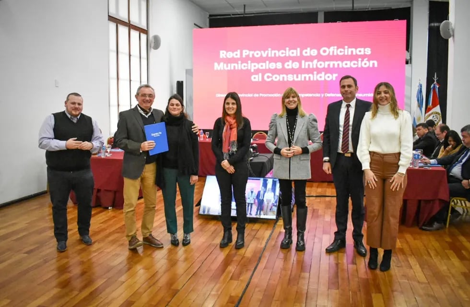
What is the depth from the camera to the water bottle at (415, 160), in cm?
468.0
